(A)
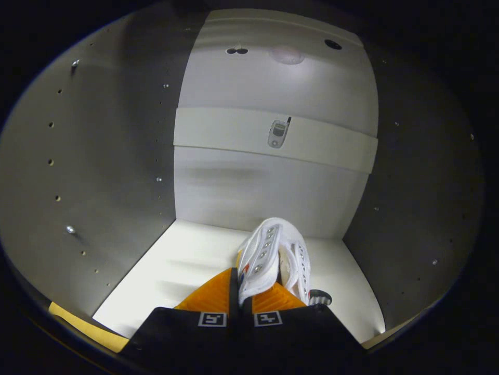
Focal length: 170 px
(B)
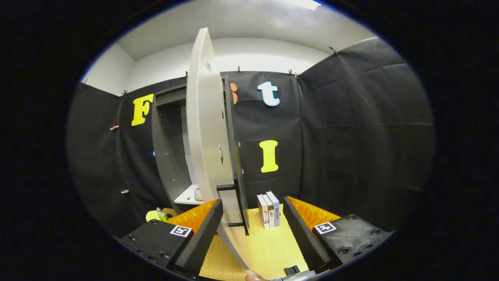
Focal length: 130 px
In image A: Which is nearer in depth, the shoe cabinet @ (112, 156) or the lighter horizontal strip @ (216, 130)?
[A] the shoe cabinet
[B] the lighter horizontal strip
A
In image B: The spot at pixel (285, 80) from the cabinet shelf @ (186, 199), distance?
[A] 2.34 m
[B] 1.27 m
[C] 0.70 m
B
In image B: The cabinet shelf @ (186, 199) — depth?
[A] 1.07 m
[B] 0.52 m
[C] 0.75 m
B
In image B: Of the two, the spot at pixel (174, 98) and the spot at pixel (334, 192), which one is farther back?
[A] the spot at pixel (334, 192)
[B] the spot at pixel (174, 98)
A
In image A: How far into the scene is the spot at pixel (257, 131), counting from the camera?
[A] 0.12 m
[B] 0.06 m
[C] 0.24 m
C
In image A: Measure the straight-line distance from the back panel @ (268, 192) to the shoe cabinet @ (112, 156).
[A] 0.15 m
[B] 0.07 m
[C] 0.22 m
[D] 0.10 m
C
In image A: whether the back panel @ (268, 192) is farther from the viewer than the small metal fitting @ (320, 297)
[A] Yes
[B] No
A
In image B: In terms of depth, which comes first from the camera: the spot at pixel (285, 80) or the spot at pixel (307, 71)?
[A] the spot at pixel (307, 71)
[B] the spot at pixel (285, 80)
A
